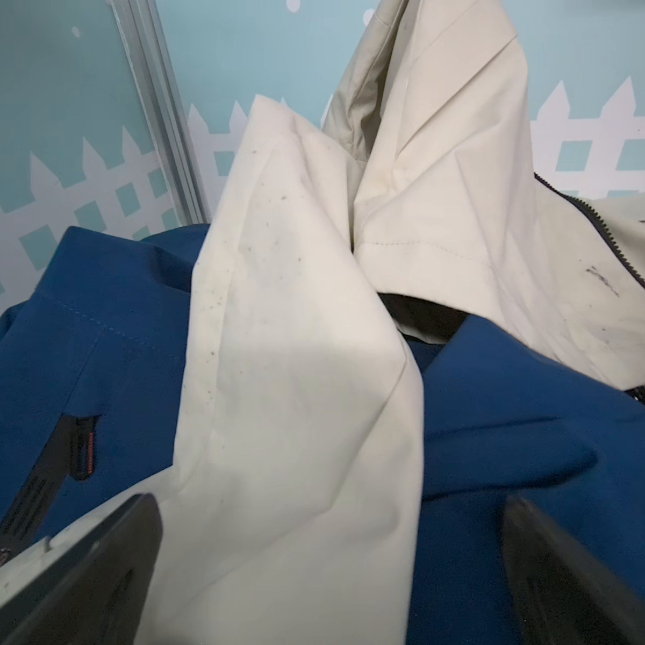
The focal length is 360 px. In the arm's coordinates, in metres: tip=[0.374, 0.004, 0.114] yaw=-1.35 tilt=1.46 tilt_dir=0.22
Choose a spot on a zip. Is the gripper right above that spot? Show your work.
Zip: at (583, 207)
Where the gripper would land: (328, 516)
Error right in the image ≈ 0.194 m
Error up in the image ≈ 0.218 m
Image right, in the arm's axes = (cos(yaw), sin(yaw)) = (cos(-1.35), sin(-1.35)) = (0.219, -0.976)
Image up, in the arm's axes = (-sin(yaw), cos(yaw)) = (0.976, 0.219)
Move = error right * image right + error up * image up = 0.194 * (0.219, -0.976) + 0.218 * (0.976, 0.219) = (0.255, -0.142) m
New position = tip + move = (0.374, 0.004) + (0.255, -0.142) = (0.629, -0.138) m
Length of the move = sqrt(0.255^2 + (-0.142)^2) = 0.292 m
Lined up (within 0.02 m)? 0.292 >= 0.02, so no
